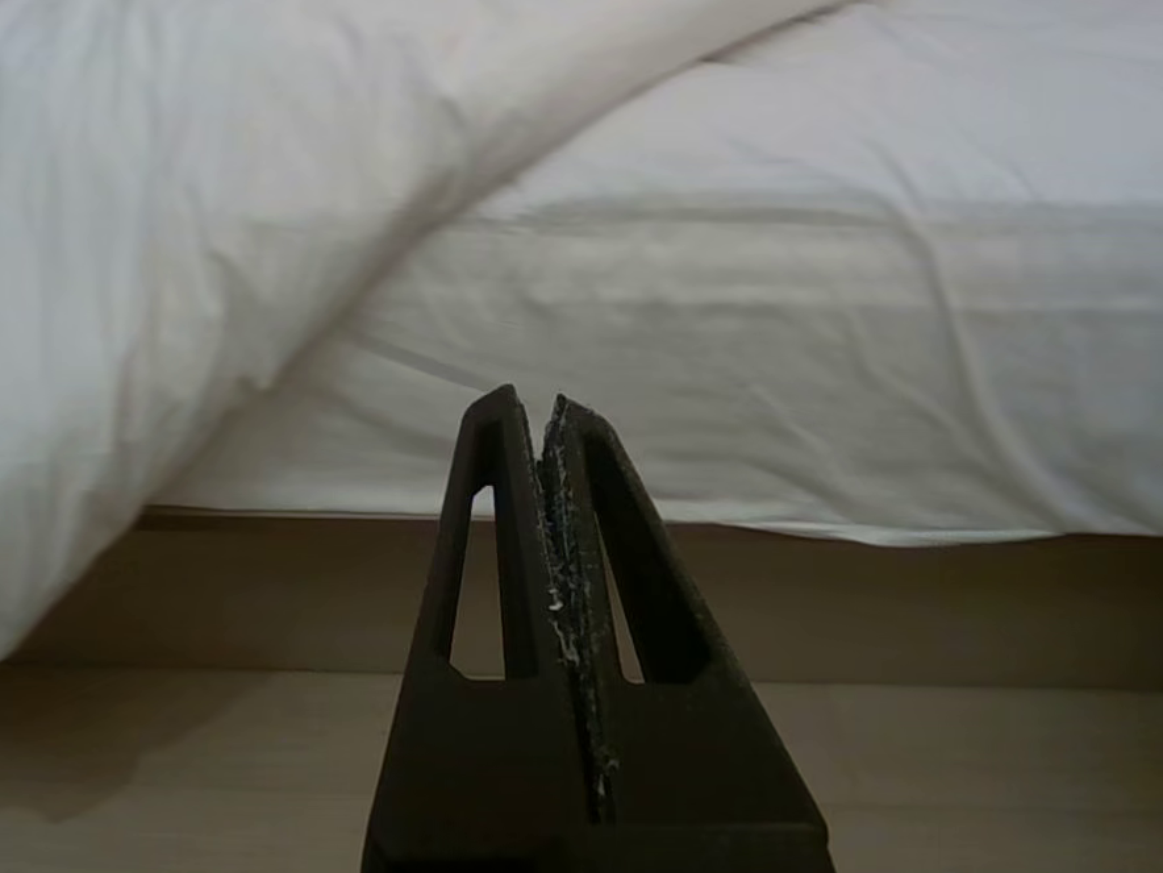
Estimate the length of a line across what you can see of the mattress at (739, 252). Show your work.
Physical size ≈ 31.1 cm
Opposite edges: (739, 49), (739, 524)
Apparent size = 524 - 49 = 475 px
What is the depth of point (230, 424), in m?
0.552
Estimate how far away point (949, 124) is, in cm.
48.1
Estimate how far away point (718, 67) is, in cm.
52.7
